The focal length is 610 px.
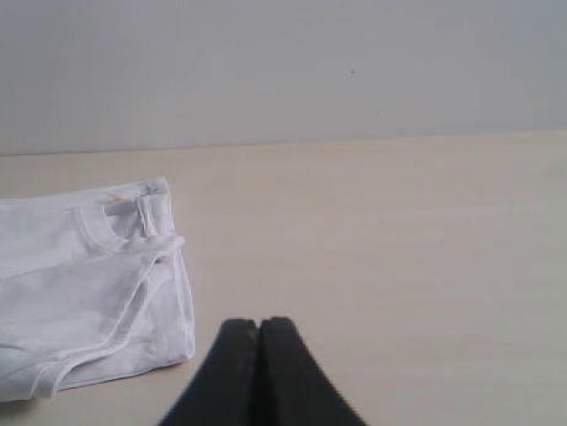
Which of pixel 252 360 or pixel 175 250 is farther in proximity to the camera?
pixel 175 250

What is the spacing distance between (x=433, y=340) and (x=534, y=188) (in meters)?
0.24

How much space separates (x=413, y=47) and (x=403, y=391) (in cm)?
38.1

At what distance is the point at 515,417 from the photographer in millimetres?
354

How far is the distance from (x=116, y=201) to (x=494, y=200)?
1.129 feet

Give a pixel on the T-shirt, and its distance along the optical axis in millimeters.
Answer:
[9, 293], 450 millimeters

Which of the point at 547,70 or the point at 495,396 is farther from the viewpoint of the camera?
the point at 547,70

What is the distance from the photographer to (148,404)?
0.36m

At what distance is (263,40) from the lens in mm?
621

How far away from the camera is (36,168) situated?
650 millimetres

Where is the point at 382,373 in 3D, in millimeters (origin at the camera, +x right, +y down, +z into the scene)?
(60, 98, 383)

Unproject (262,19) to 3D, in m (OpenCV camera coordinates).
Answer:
(-0.021, -0.194, 0.607)

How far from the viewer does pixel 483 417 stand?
1.161 ft

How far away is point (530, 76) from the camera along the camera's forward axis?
0.65 metres

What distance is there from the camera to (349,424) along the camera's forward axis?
0.267ft

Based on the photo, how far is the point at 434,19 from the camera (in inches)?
24.03

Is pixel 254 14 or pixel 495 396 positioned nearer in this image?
pixel 495 396

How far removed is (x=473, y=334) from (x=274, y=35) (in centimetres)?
35.7
